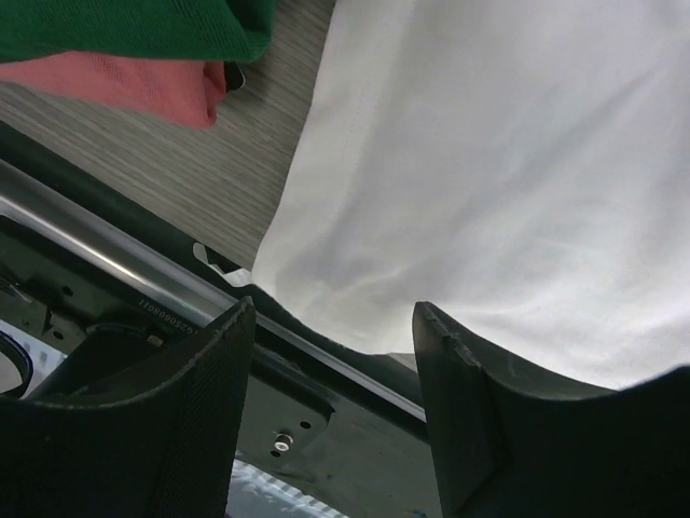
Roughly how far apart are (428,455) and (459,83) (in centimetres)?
19.7

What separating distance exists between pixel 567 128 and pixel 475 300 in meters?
0.07

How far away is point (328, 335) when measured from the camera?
16.4cm

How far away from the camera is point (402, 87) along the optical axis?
0.13 metres

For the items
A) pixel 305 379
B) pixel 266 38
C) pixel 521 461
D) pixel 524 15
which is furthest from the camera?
pixel 305 379

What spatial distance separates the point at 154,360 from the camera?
94mm

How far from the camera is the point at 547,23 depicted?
0.12m

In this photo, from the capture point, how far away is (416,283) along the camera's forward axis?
6.81 inches

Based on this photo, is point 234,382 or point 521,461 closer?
point 521,461

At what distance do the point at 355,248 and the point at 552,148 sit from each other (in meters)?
0.07

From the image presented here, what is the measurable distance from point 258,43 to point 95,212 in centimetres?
16.5

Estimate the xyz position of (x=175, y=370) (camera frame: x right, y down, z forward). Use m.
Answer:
(-0.035, 0.023, 0.087)

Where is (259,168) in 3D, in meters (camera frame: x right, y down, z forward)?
(-0.033, -0.035, 0.163)

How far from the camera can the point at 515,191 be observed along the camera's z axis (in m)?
0.14

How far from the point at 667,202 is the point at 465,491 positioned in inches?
4.49

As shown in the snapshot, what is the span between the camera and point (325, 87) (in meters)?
0.14

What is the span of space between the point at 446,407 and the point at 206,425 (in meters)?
0.06

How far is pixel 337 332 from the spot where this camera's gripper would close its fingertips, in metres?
0.02

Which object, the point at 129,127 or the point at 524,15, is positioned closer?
the point at 524,15

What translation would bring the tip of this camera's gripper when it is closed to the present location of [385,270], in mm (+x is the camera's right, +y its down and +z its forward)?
(19, -15, 15)

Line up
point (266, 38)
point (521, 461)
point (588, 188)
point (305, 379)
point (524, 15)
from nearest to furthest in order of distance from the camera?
point (521, 461)
point (266, 38)
point (524, 15)
point (588, 188)
point (305, 379)

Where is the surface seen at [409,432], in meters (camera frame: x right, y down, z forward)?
(0.035, 0.094, 0.231)

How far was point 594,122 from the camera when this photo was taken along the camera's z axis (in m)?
0.13

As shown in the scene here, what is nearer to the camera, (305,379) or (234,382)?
(234,382)

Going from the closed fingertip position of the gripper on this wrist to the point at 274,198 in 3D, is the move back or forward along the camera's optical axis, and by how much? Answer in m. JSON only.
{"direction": "forward", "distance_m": 0.019}

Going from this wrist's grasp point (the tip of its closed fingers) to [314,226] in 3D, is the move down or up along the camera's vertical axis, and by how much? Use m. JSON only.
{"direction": "up", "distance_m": 0.031}

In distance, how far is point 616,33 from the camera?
116mm
